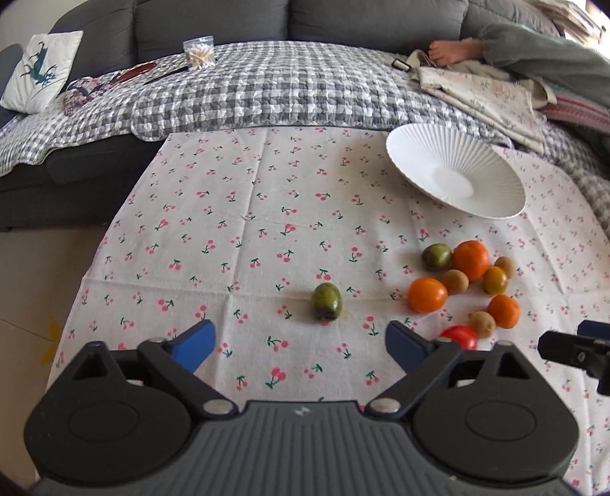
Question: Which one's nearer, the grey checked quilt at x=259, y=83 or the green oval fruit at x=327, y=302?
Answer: the green oval fruit

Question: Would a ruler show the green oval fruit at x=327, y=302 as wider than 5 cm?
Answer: nope

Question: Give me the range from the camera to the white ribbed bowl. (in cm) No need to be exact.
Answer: around 38 cm

